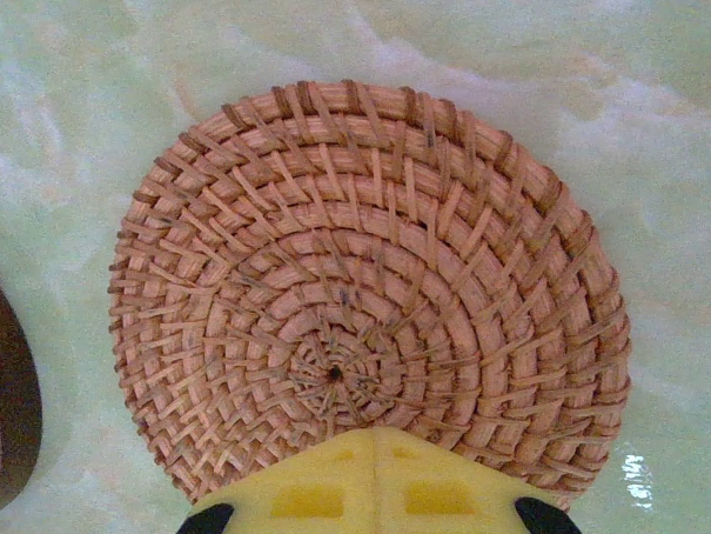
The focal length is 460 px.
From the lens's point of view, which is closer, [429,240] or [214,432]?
[429,240]

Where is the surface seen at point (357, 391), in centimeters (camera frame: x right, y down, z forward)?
(0.1, 2.5, 9.1)

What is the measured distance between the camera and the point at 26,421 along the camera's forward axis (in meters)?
0.12

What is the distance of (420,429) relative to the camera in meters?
0.09

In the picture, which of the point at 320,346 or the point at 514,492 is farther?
the point at 320,346

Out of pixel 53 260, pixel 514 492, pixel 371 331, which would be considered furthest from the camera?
pixel 53 260

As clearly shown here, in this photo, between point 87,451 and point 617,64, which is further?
point 87,451

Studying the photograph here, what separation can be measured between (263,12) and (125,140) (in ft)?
0.13

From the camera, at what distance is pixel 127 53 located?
91 millimetres

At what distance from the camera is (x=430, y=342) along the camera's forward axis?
0.280ft

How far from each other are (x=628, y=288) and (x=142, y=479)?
0.403 feet

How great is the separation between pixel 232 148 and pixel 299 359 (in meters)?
0.04

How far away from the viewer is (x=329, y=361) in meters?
0.09

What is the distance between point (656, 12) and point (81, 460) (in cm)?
16.0

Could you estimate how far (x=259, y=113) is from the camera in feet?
0.27

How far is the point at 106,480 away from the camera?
12.3 cm

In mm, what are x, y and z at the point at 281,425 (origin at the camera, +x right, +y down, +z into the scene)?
(-16, 34, 97)

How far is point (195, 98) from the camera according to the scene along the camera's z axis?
0.294 ft

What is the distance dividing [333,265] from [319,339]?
16mm

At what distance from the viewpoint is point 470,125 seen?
0.08m

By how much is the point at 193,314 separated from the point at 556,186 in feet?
0.24

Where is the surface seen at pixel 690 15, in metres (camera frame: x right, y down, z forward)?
(0.051, -0.038, 0.068)

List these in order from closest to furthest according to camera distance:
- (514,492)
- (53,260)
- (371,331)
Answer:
(514,492) → (371,331) → (53,260)
